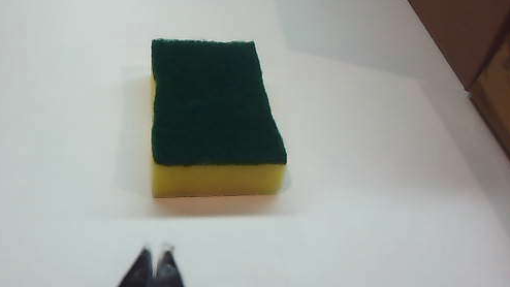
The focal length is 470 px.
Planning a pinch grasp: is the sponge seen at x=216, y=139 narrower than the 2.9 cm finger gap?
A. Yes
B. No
B
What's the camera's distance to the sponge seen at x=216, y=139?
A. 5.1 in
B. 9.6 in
B
